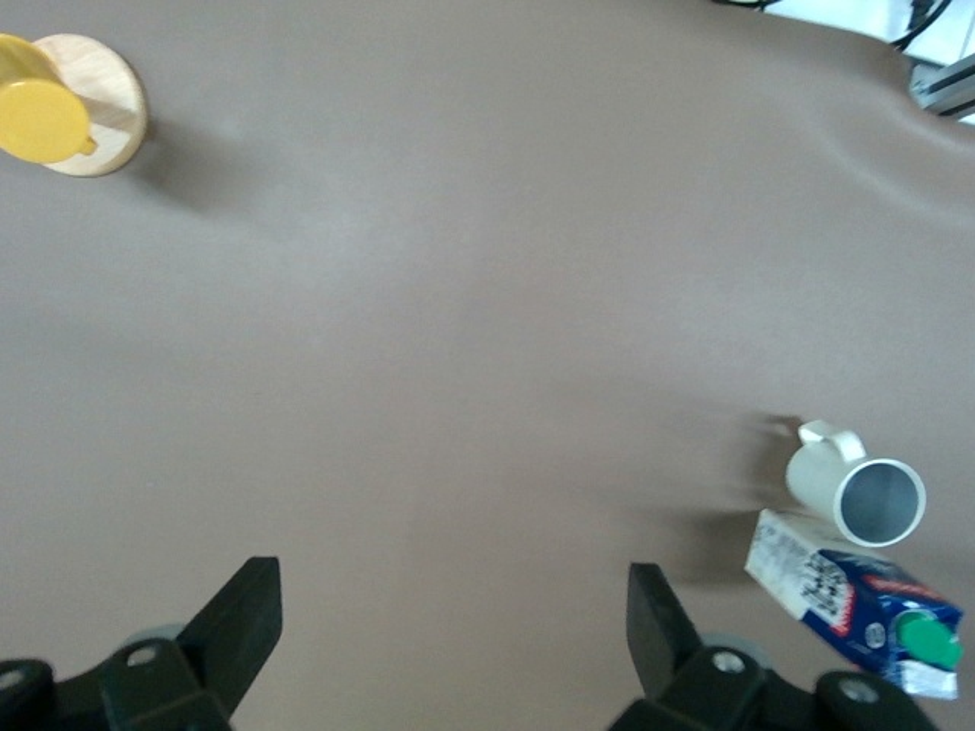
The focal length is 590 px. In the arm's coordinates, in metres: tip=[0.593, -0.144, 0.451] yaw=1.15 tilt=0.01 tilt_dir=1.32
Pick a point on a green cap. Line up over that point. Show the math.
Green cap: pixel (925, 638)
Where the gripper would land: (477, 394)
Error right in the image: about 0.325 m
Error up in the image: about -0.158 m
Image right, in the arm's axes = (cos(yaw), sin(yaw)) = (cos(1.15), sin(1.15)) = (0.408, 0.913)
Image up, in the arm's axes = (-sin(yaw), cos(yaw)) = (-0.913, 0.408)
Move = error right * image right + error up * image up = 0.325 * (0.408, 0.913) + (-0.158) * (-0.913, 0.408) = (0.277, 0.232) m
New position = tip + move = (0.593, -0.144) + (0.277, 0.232) = (0.870, 0.088) m
Length of the move = sqrt(0.277^2 + 0.232^2) = 0.361 m
Already lined up (within 0.02 m)? 0.361 >= 0.02, so no
